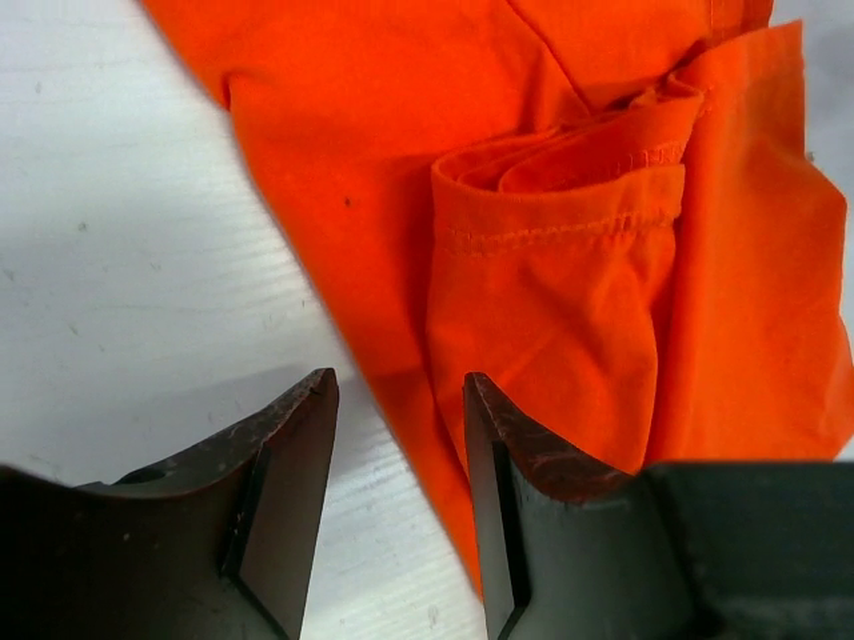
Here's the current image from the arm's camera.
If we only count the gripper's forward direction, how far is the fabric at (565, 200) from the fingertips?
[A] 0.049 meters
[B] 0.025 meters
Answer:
B
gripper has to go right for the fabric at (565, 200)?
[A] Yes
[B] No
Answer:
A
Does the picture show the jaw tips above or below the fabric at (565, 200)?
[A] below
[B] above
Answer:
A
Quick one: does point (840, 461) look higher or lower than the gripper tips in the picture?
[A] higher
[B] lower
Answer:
B
